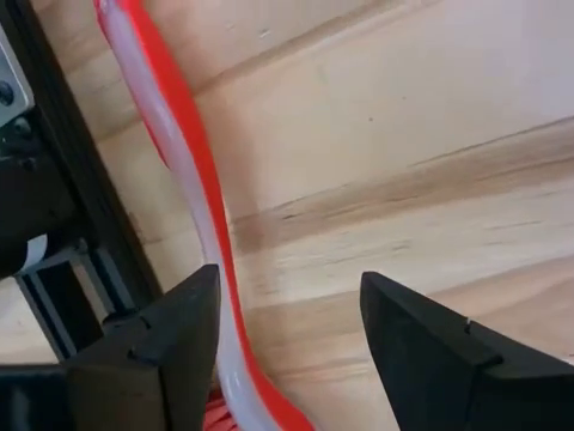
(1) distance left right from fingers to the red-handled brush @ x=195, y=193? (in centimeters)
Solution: left by 3.9 centimeters
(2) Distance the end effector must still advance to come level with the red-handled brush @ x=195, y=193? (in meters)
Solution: ~0.075 meters
